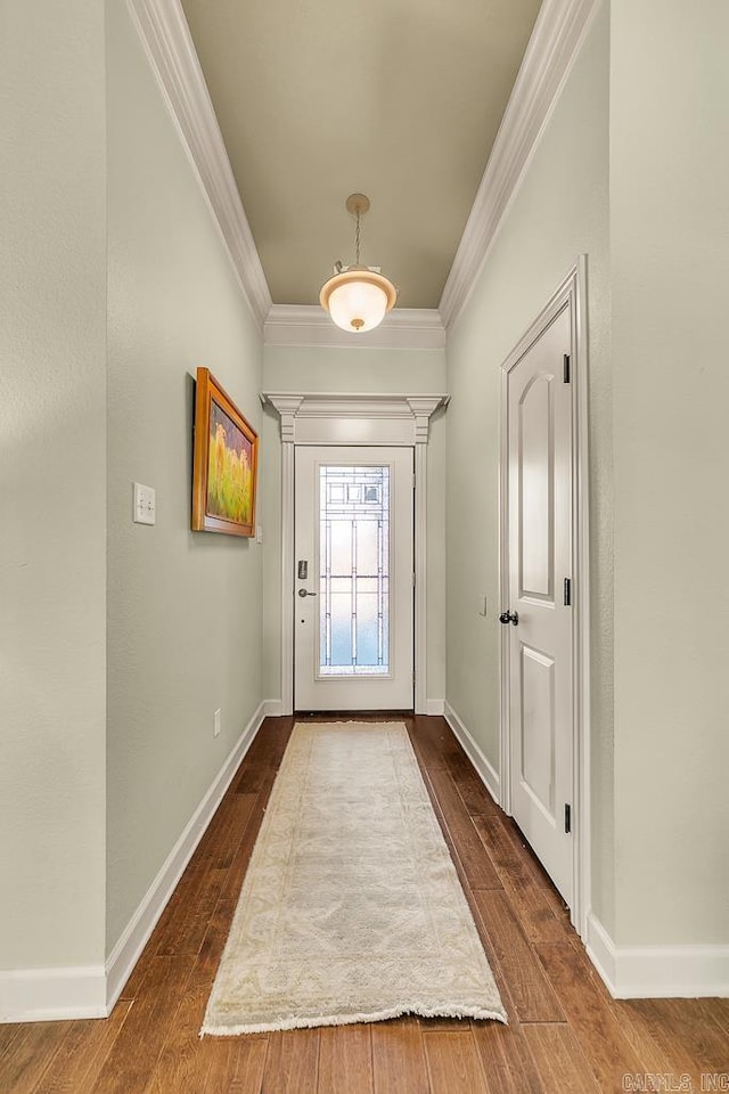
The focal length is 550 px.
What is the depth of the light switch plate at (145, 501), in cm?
162.6
